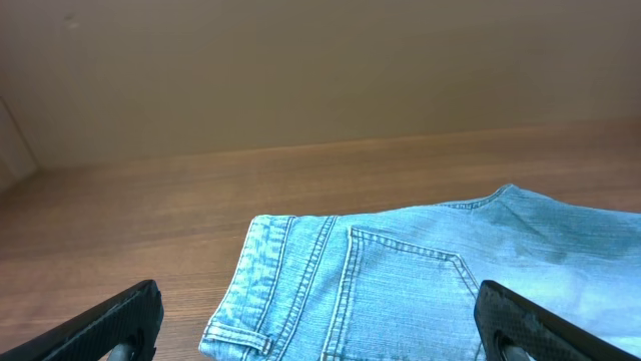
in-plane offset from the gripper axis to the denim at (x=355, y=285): 3 cm right / 14 cm down.
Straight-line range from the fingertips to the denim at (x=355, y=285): 20 cm.
